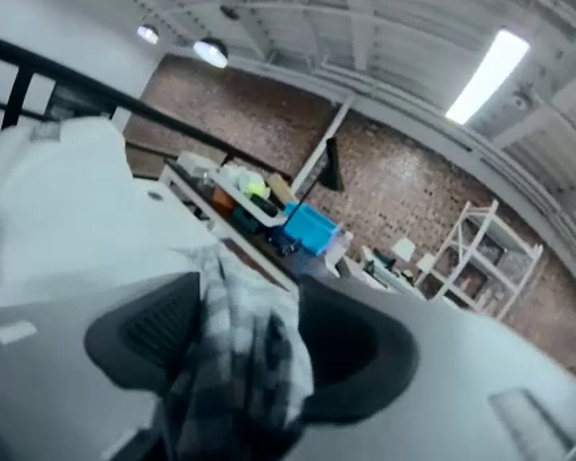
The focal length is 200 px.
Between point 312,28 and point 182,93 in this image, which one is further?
point 182,93

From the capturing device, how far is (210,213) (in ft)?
2.730

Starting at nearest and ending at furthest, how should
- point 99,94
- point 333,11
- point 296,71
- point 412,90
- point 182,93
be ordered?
1. point 99,94
2. point 333,11
3. point 412,90
4. point 296,71
5. point 182,93

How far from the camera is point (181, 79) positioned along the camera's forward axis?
3499 mm

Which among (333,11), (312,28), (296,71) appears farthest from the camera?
(296,71)

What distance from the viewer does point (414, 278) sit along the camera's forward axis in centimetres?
252.0

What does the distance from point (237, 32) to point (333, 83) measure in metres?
2.274

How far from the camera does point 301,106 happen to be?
2810 mm

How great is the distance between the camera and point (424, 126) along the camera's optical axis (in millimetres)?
2318

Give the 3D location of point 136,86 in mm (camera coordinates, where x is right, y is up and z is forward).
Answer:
(-4136, 3855, 3537)

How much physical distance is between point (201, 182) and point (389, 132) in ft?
8.810

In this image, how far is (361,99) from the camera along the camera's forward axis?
2.498m

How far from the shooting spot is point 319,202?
289.4 centimetres

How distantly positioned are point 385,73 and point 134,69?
5945 millimetres

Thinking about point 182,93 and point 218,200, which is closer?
point 218,200

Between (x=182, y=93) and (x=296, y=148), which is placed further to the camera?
(x=182, y=93)

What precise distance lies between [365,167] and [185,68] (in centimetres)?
481.8

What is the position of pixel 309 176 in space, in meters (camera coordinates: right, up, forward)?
(0.334, 0.776, 2.872)

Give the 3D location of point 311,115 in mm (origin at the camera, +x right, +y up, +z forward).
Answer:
(420, 1744, 2783)

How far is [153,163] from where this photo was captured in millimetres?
3815

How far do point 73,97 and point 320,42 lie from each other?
5.983 m

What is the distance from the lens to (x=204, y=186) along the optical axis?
0.921 meters

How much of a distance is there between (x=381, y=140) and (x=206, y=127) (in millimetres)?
3159
